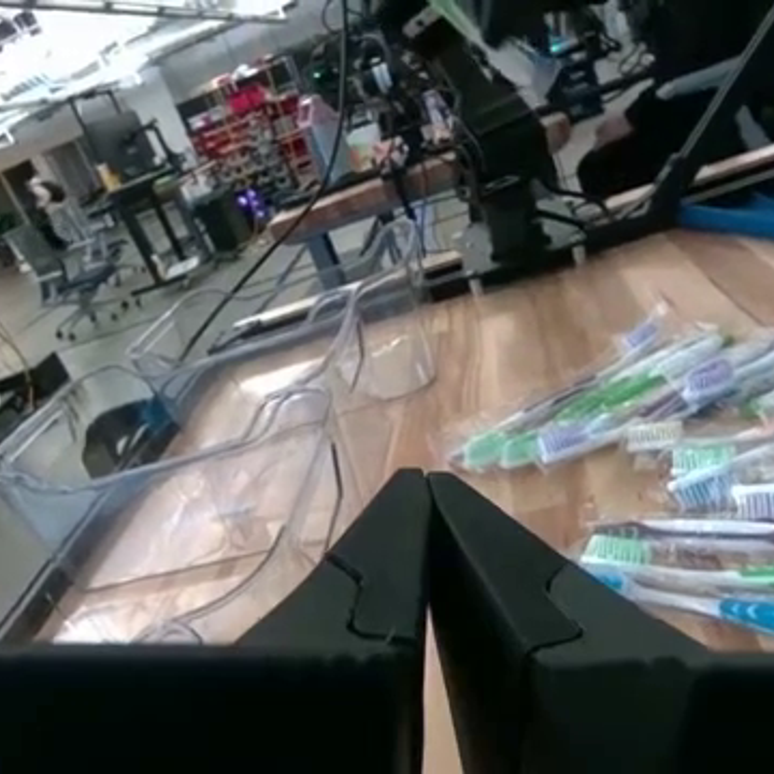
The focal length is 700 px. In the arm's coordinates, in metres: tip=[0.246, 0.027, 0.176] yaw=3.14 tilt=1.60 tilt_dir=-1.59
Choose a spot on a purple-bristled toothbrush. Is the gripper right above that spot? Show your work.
Purple-bristled toothbrush: pixel (738, 536)
Spot straight below the gripper: below the picture
Offset right in the picture ~ 0.106 m
Offset up in the picture ~ 0.172 m
Picture right, in the arm's axes = (cos(yaw), sin(yaw)) = (cos(3.14), sin(3.14)) = (-1.000, 0.002)
Picture up, in the arm's axes = (-sin(yaw), cos(yaw)) = (-0.002, -1.000)
Move = offset right * picture right + offset up * picture up = 0.106 * (-1.000, 0.002) + 0.172 * (-0.002, -1.000) = (-0.106, -0.172) m
Target = tip + move = (0.246, 0.027) + (-0.106, -0.172) = (0.140, -0.145) m
Distance to move = sqrt((-0.106)**2 + (-0.172)**2) = 0.202 m
Lined up (within 0.02 m)? 0.202 >= 0.02, so no
